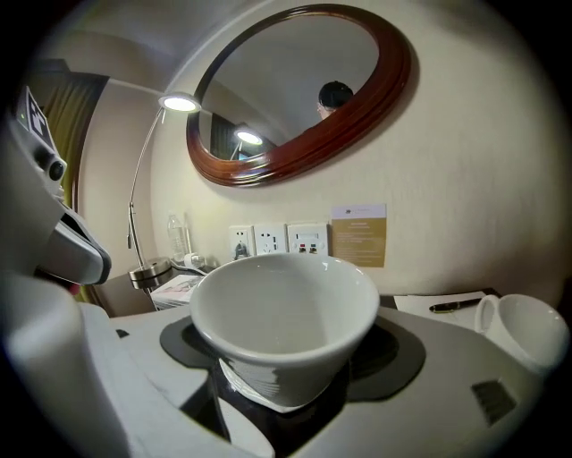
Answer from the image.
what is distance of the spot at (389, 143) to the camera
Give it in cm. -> Close to 18.4 cm.
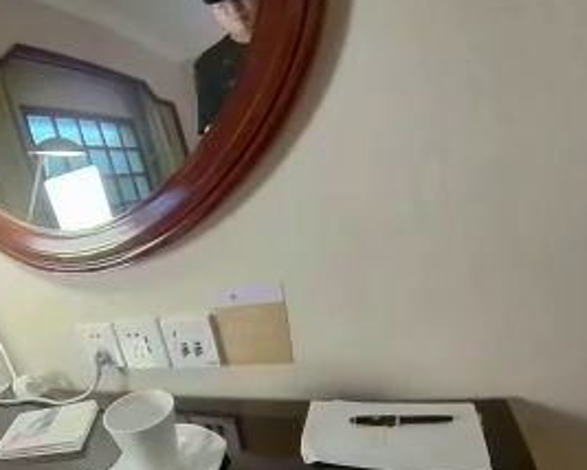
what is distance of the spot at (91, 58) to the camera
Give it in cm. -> Close to 40.1 cm.
